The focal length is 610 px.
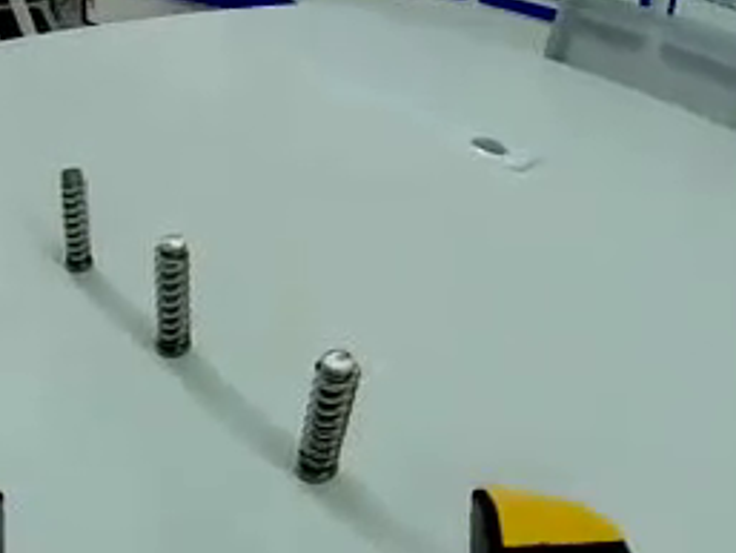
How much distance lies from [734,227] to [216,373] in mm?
511

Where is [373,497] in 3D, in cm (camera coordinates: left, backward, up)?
(-0.5, -22.4, -8.5)

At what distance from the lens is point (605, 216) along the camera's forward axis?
484mm

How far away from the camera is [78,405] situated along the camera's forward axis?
0.23 m

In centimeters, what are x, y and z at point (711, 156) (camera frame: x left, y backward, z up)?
(-47.9, -72.1, 14.5)

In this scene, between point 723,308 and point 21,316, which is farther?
point 723,308

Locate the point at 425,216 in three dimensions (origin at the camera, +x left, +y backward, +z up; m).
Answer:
(-0.041, -0.431, 0.042)

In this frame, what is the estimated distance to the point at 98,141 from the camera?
1.509ft

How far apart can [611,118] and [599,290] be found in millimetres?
481

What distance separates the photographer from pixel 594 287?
0.38 meters

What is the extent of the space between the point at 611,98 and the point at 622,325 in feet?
2.17

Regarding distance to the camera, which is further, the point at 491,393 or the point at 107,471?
the point at 491,393

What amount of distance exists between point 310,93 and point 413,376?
44.6 centimetres

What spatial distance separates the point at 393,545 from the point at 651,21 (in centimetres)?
105.1

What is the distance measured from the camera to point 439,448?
0.25 metres

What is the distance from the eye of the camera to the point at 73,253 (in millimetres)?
306

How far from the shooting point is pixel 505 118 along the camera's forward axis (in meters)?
0.67

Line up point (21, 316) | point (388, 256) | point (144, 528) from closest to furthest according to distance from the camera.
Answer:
point (144, 528) < point (21, 316) < point (388, 256)

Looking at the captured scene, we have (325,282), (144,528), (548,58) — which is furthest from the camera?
(548,58)

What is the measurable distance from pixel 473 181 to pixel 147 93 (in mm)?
347

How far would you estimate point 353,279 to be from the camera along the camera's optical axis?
1.143 feet

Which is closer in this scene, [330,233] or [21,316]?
[21,316]

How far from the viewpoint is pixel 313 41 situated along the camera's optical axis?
2.899ft
